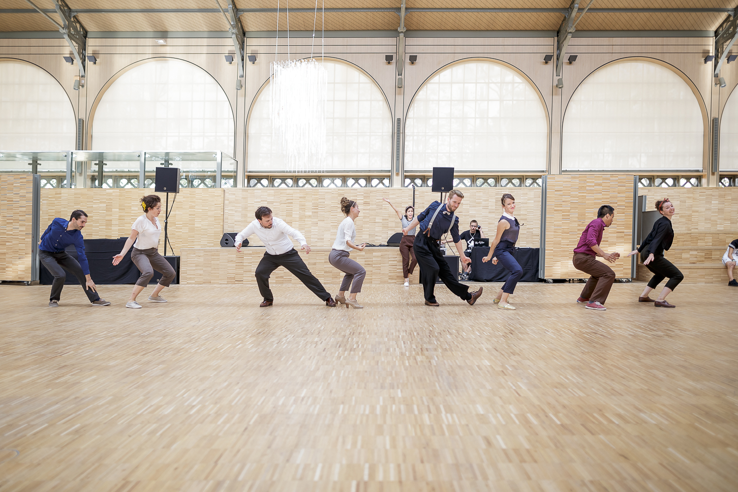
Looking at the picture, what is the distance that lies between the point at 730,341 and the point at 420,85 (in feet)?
41.4

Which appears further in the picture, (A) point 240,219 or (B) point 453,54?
(B) point 453,54

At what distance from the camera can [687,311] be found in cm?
514

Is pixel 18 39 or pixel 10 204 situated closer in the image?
pixel 10 204

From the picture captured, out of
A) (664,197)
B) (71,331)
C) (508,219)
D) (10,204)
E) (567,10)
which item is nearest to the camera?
(71,331)

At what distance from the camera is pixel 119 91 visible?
15.1 metres

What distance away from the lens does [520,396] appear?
2.16 meters

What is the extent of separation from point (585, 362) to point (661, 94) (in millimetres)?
15417

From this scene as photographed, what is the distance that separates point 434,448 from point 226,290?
21.7ft

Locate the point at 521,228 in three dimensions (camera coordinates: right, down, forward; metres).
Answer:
(4.06, -0.48, 11.52)

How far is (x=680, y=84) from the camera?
1439cm

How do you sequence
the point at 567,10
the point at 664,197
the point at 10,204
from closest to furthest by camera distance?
the point at 10,204
the point at 664,197
the point at 567,10

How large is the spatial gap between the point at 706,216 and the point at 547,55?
688 cm

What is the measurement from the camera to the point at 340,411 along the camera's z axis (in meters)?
1.95

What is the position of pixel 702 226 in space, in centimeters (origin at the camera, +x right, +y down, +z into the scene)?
(845, -49, 1098)

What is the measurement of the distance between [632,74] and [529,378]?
15.7 metres

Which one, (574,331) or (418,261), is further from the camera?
(418,261)

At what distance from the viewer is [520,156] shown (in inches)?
572

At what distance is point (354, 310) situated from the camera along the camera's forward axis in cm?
527

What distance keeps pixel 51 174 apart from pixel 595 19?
53.4 feet

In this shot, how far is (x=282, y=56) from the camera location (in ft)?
48.5

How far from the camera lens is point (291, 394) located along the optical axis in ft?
7.14

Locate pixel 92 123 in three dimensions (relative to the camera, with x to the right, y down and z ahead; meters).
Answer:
(-9.61, -4.25, 15.07)
